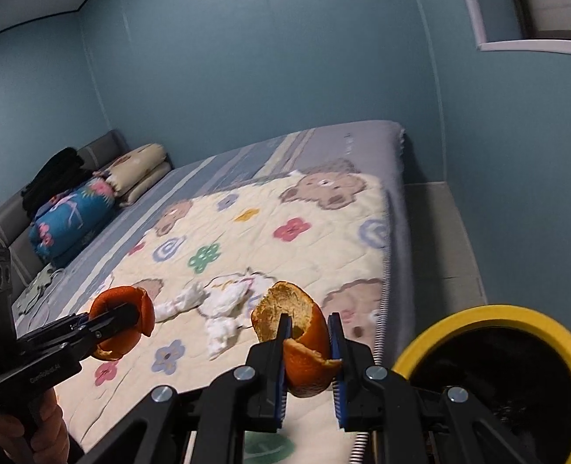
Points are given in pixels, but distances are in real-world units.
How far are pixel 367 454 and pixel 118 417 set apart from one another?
0.403 m

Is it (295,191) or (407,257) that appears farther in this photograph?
(295,191)

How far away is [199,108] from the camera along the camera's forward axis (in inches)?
71.19

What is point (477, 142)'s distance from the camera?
0.775m

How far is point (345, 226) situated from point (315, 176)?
0.891 ft

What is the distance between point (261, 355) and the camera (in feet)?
0.290

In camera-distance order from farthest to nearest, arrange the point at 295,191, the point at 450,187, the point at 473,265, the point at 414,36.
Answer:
the point at 450,187 > the point at 414,36 > the point at 473,265 > the point at 295,191

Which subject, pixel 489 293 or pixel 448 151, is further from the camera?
pixel 448 151

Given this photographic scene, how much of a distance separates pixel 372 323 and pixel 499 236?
2.147 ft

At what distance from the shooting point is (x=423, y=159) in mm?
1532

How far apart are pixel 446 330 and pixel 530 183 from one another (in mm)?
470

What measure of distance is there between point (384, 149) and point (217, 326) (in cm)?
93.8

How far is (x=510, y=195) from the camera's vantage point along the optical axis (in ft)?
1.795

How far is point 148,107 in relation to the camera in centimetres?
190.3

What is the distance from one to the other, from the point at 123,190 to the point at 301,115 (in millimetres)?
1321

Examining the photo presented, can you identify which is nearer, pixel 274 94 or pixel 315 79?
pixel 315 79

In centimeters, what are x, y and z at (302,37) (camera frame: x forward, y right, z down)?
(132.2, 6.9, -118.9)

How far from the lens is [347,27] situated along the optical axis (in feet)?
3.967

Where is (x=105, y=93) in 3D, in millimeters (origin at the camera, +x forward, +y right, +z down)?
(1913, -1758, -1363)

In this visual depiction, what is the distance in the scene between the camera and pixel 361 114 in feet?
4.957

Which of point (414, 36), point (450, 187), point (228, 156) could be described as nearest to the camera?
point (414, 36)

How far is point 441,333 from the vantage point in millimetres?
257

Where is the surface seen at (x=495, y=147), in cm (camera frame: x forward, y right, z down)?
(61.5, 63.6, -28.1)
